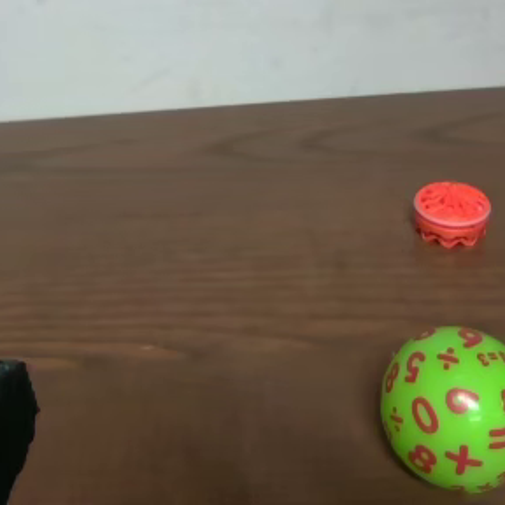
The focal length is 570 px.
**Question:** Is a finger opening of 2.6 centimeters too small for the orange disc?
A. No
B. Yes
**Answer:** B. Yes

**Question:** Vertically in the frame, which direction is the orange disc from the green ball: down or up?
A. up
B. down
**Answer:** A. up

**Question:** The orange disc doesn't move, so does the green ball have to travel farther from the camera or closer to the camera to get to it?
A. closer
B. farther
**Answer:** B. farther

